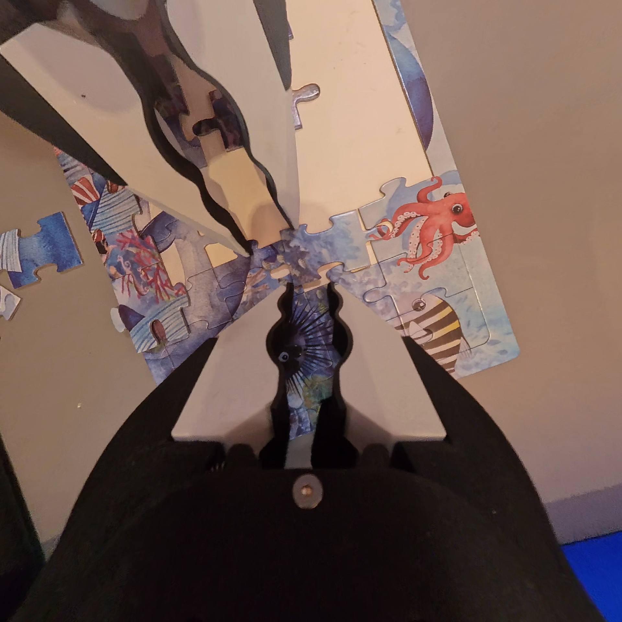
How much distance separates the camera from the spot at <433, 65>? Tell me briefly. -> The distance between the lens and the spot at <433, 65> is 14.7 centimetres.
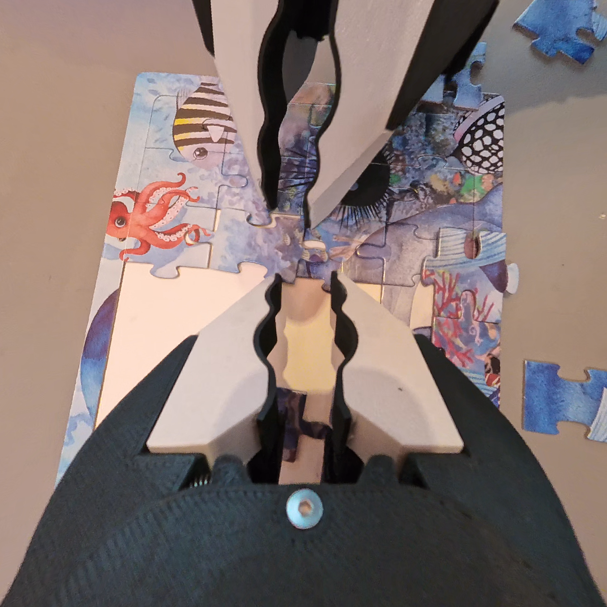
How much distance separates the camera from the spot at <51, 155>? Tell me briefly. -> The distance between the lens and the spot at <51, 155> is 17.4 centimetres.
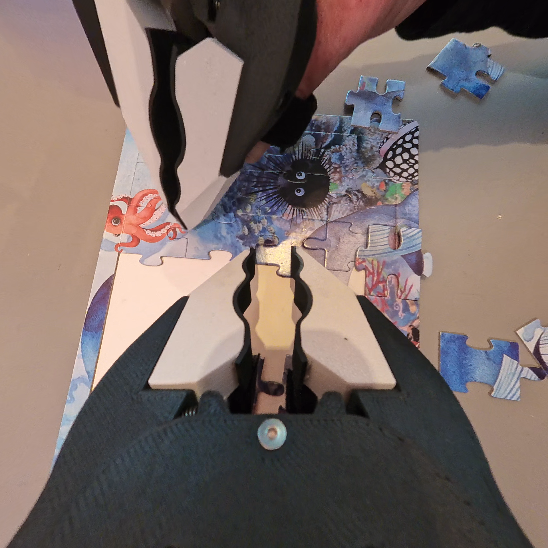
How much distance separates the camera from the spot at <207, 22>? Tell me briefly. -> The distance between the lens and the spot at <207, 22> is 6.7 centimetres.
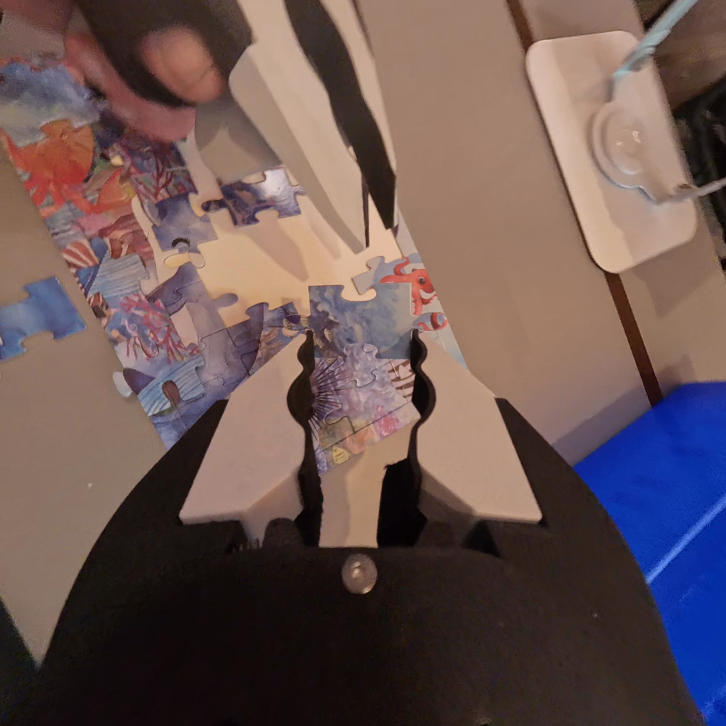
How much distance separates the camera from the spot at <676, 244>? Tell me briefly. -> The distance between the lens and the spot at <676, 244> is 32.4 centimetres.
